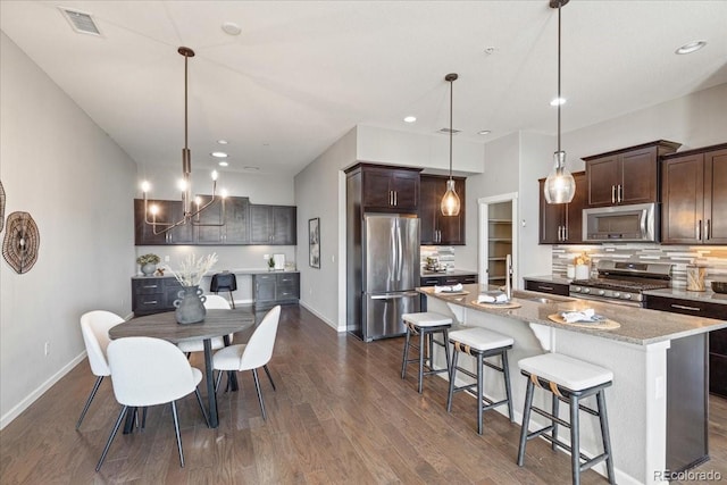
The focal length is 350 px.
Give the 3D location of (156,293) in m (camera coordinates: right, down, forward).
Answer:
(-3.86, 0.95, 6.45)

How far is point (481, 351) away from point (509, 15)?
2396 millimetres

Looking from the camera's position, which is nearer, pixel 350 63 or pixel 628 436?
pixel 628 436

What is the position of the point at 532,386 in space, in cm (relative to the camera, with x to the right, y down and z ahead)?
(106, 91, 218)

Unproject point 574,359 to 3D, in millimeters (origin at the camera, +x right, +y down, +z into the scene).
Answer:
(1329, 738, 2188)

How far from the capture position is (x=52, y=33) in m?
2.60

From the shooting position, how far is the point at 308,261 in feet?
22.7

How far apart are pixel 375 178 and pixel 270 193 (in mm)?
3721

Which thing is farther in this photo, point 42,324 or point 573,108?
point 573,108

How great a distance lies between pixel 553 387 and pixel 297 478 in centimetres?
160

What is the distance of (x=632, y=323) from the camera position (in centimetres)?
213

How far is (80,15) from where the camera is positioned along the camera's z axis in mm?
2383

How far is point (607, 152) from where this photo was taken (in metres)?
4.09

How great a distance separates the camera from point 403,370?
3537mm

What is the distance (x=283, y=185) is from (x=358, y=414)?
6078mm

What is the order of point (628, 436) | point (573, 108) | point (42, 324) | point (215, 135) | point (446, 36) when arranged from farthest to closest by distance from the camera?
point (215, 135) > point (573, 108) > point (42, 324) > point (446, 36) > point (628, 436)

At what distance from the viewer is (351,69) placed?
315 centimetres

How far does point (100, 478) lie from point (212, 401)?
2.38 feet

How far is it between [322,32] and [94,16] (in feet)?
5.09

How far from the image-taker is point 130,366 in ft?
6.97

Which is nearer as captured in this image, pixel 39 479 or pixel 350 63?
pixel 39 479

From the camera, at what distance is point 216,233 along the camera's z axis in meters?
7.18

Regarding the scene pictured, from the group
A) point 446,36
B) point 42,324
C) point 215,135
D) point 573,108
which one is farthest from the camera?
point 215,135
